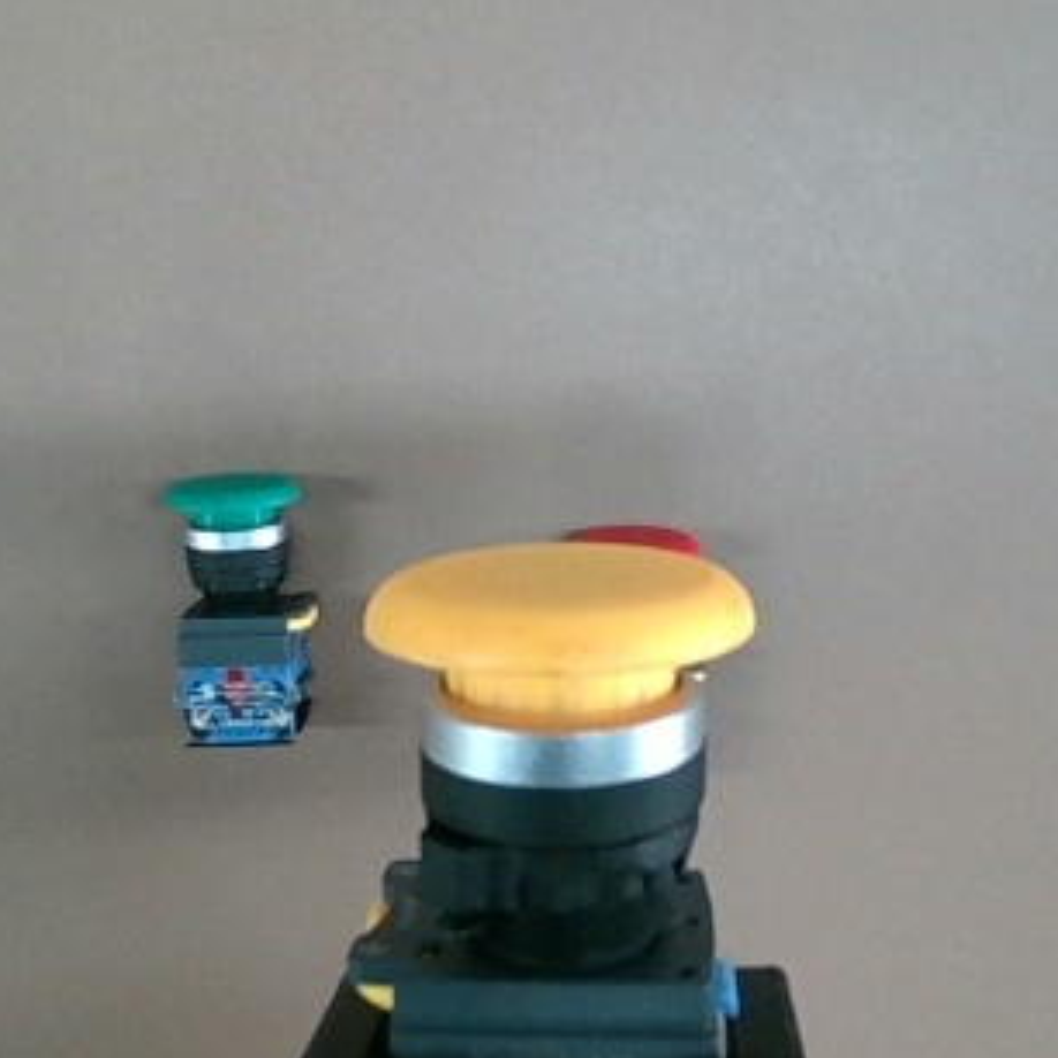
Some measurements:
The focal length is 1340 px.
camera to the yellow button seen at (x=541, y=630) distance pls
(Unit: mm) It's roughly 134 mm from the lens.
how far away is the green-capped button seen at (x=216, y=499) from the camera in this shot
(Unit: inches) 15.2 in.
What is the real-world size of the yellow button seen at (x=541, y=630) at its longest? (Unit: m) I'd guess 0.040 m.
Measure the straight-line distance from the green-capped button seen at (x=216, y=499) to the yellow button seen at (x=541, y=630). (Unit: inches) Estimated: 11.0 in.
